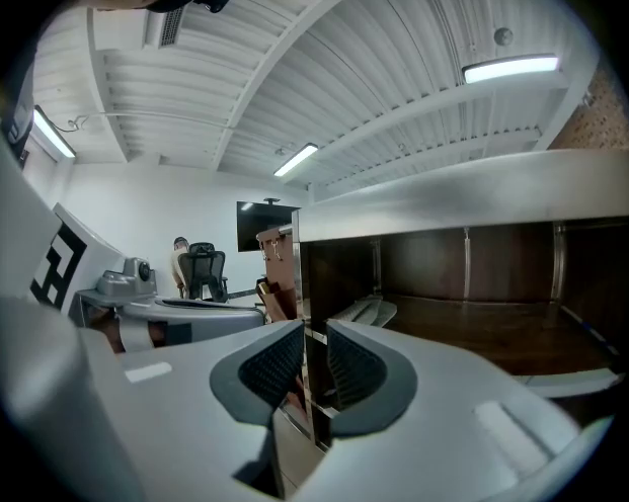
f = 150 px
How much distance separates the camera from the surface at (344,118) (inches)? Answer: 72.4in or so.
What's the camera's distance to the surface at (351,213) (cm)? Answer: Roughly 24.1cm.
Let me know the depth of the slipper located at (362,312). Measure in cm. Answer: Around 38.2cm.
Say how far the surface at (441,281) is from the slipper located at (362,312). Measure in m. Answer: About 0.341m.
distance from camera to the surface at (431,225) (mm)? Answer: The surface at (431,225) sits about 157mm away.
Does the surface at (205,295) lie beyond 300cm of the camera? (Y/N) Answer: N
